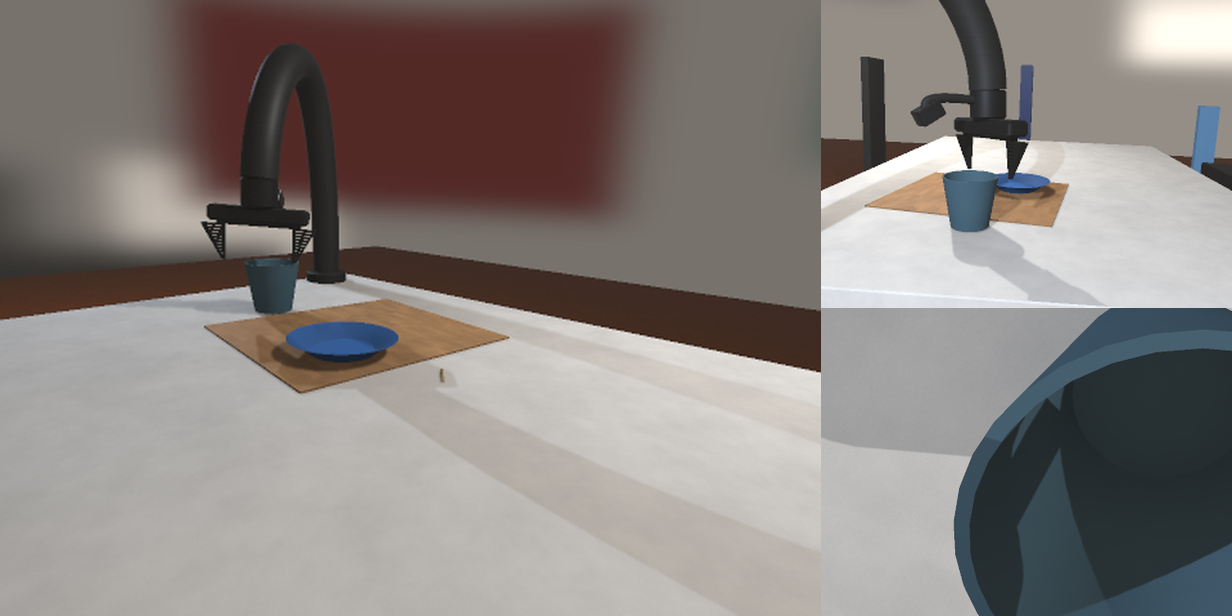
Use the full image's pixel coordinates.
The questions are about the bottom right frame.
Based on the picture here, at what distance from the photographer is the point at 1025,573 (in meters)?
0.137

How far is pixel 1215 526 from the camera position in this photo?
0.542ft

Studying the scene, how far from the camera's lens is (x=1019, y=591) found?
0.133 m

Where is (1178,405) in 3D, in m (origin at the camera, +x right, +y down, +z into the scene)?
(0.047, -0.017, 0.177)

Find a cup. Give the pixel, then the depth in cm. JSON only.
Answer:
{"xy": [1192, 505], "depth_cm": 17.5}

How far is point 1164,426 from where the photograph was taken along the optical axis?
0.593 ft

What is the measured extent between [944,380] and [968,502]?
3.54 inches

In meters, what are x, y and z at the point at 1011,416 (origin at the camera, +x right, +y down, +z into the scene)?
(-0.002, -0.008, 0.100)

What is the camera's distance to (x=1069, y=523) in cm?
16.0

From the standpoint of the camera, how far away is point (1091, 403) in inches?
7.11

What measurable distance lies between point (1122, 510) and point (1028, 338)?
6.0 cm

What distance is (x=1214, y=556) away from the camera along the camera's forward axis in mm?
158

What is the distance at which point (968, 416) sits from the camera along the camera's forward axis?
0.197m
